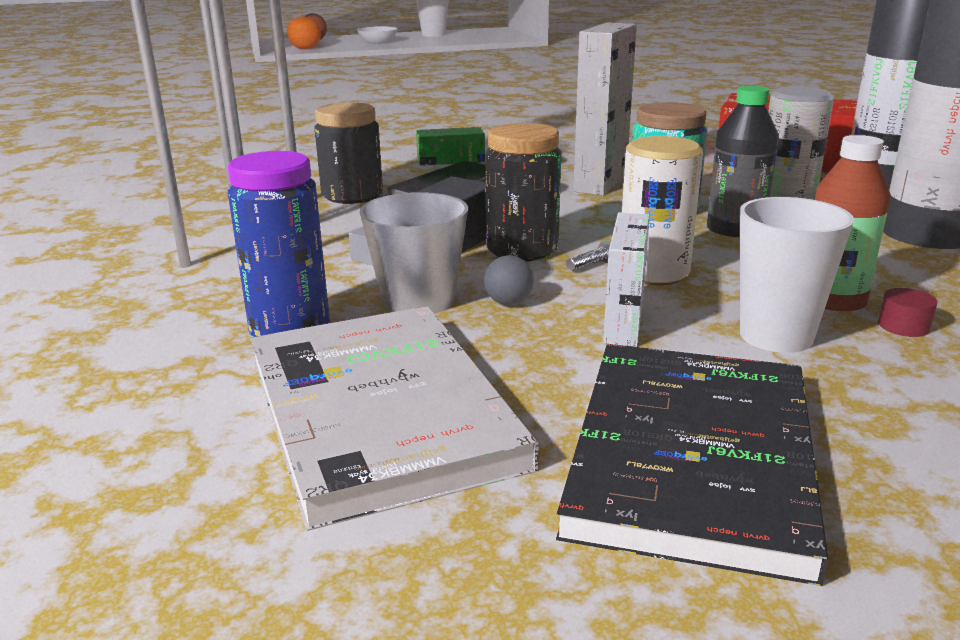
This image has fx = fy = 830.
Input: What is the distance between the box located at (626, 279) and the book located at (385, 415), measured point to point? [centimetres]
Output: 21.8
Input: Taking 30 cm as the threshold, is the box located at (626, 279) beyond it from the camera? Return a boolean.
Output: true
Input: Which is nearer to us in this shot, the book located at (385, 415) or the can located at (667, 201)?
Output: book
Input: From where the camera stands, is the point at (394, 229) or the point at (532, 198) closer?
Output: point at (394, 229)
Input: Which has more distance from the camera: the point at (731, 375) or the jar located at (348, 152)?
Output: jar located at (348, 152)
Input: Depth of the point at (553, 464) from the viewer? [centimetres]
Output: 51.5
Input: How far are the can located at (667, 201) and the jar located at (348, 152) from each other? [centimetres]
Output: 39.5
